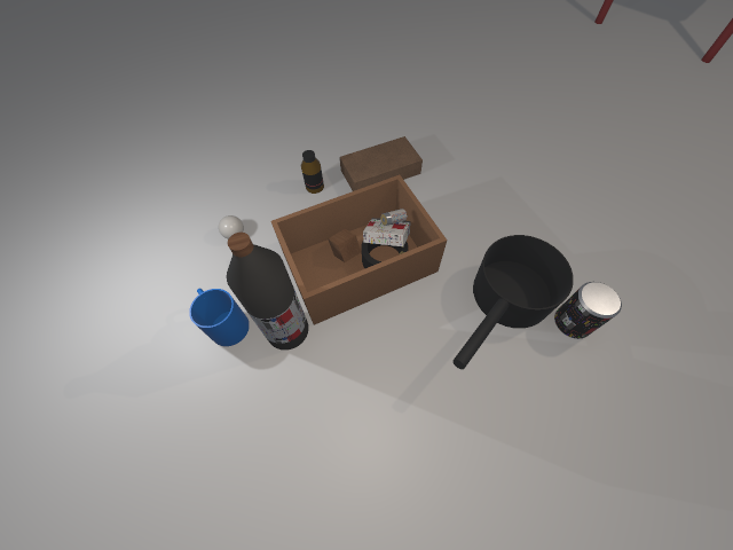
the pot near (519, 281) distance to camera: 79 centimeters.
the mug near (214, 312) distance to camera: 74 centimeters.
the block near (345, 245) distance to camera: 78 centimeters.
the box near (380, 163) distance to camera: 92 centimeters.
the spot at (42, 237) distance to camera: 88 centimeters.
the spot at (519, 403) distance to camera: 66 centimeters.
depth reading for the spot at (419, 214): 76 centimeters.
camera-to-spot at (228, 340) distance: 71 centimeters.
